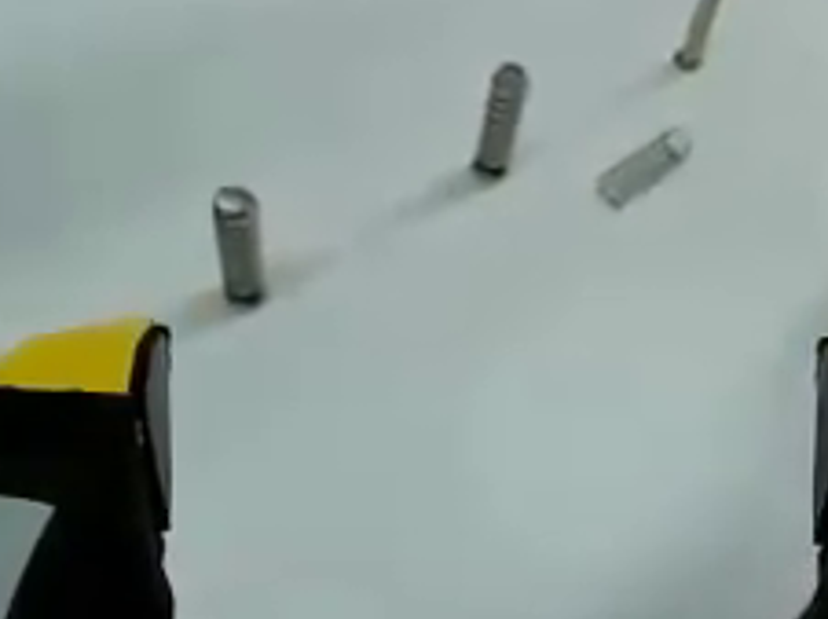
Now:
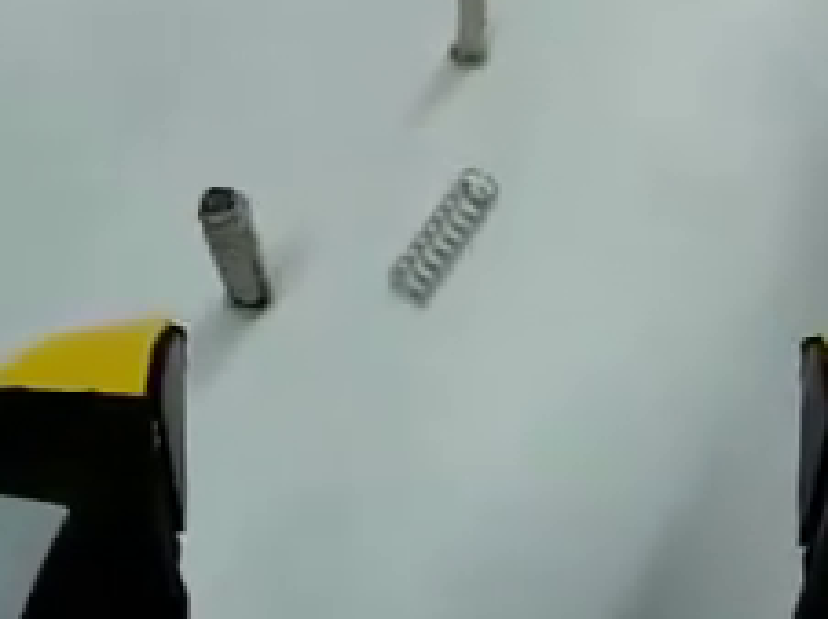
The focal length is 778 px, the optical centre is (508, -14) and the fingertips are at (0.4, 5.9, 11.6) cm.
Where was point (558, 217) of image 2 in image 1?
[727, 184]
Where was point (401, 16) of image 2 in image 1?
[632, 20]
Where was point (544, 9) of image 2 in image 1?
[756, 48]
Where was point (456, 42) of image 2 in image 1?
[680, 49]
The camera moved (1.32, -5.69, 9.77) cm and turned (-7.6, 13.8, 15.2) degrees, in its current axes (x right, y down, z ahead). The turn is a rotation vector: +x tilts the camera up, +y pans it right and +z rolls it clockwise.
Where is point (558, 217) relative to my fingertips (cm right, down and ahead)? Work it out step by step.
Same point in image 1: (727, 184)
Lens distortion: small
Corrected for the turn = (727, 184) rotated by (7.6, -13.8, -15.2) degrees = (561, 36)
Disparity in y = 36 - 217 = -181 px
Pixels from centre = 36 - (-14) = 50 px
Depth = (focal length * move down - pixels from centre * move ahead) / disparity = (778 * (-5.69) - 50 * 9.77) / (-181) = (-4426.82 - 488.5) / (-181) = -4915.32 / (-181) = 27.2 cm
Right of the camera: about 1.8 cm
Down from the camera: about 8.3 cm
From the fingertips = (right, down, depth) - fingertips = (1.8, 8.3, 27.2) - (0.4, 5.9, 11.6) = (1.4, 2.4, 15.6) cm
Between the fingers? no
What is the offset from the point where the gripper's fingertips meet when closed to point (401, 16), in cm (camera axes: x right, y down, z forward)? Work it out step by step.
Same point in image 1: (632, 20)
Lens distortion: small
Corrected for the turn = (632, 20) rotated by (7.6, -13.8, -15.2) degrees = (436, -91)
Disparity in y = -91 - 16 = -107 px
Pixels from centre = -91 - (-14) = -77 px
Depth = (focal length * move down - pixels from centre * move ahead) / disparity = (778 * (-5.69) - (-77) * 9.77) / (-107) = (-4426.82 - (-752.29)) / (-107) = -3674.53 / (-107) = 34.3 cm
Right of the camera = (x - centre x) * depth / focal length = (401 - 508) * 34.3 / 778 = -4.7 cm
Down from the camera = (y - centre y) * depth / focal length = (16 - (-14)) * 34.3 / 778 = 1.3 cm
From the fingertips = (right, down, depth) - fingertips = (-4.7, 1.3, 34.3) - (0.4, 5.9, 11.6) = (-5.1, -4.6, 22.7) cm
Between the fingers? no
